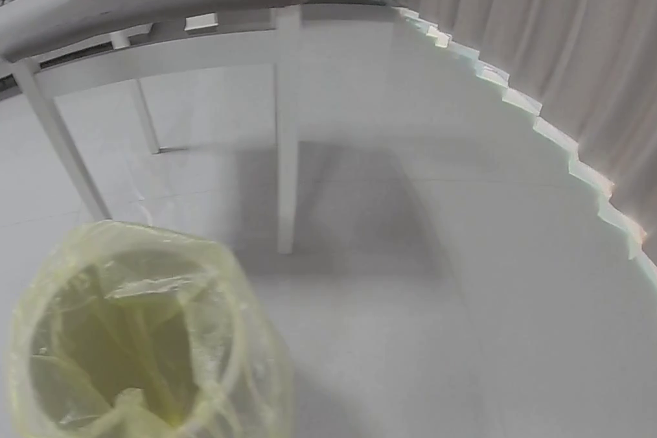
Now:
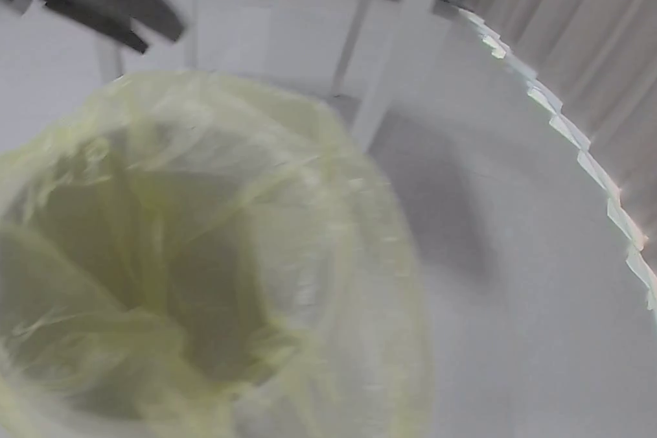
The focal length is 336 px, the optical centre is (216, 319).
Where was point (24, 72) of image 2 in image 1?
[21, 176]
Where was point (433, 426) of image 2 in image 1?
[400, 416]
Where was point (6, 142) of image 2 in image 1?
[19, 244]
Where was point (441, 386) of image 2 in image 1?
[403, 381]
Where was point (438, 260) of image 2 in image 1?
[390, 272]
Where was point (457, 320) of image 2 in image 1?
[413, 320]
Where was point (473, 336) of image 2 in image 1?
[430, 331]
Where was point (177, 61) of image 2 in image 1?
[146, 143]
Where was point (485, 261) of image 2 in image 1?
[437, 260]
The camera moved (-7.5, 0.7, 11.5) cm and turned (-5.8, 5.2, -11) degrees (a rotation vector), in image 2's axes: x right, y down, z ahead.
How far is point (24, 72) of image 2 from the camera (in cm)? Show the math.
Match in image 1: (21, 176)
Lens distortion: too large to triangulate
Depth by eye ≈ 68.9 cm
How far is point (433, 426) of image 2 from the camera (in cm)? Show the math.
Match in image 1: (400, 416)
Lens distortion: too large to triangulate
Depth by eye ≈ 37.7 cm
